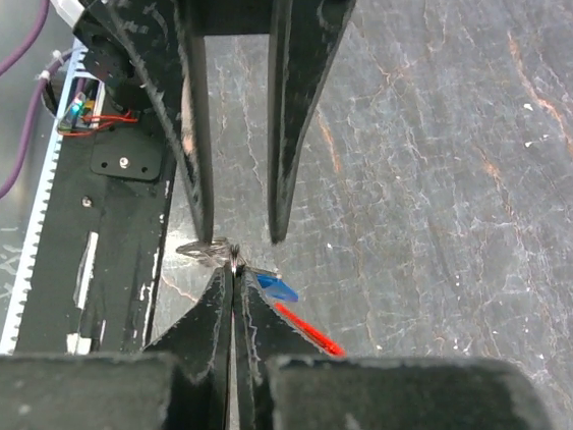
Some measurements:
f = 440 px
How far away does the spot at column 303, row 25 sit from the point where this was shot? Reply in plain English. The distance between the camera and the spot at column 303, row 25 comes out to 11.4 cm.
How far away does the spot at column 298, row 354 sit from the point where this was shot? Reply in plain English. The distance between the camera and the spot at column 298, row 354 comes out to 7.7 cm.
How far away does the spot at column 408, row 323 sit from the point where this was shot? Reply in plain English. The distance between the camera and the spot at column 408, row 323 comes out to 43.0 cm.
How far away does the spot at column 179, row 17 sit from the point where this was shot? Reply in plain English. The distance between the camera and the spot at column 179, row 17 comes out to 11.1 cm.
How far away does the spot at column 44, row 282 sit from the point where this was shot? Reply in plain English. The distance between the camera and the spot at column 44, row 282 comes out to 38.2 cm.
How far away does the spot at column 245, row 61 sit from the point where this was shot? Reply in plain English. The distance between the camera and the spot at column 245, row 61 comes out to 49.0 cm.
The spot at column 179, row 17 from the spot at column 408, row 323, distance? Reply in plain English. Straight-line distance, the spot at column 179, row 17 to the spot at column 408, row 323: 38.2 cm.
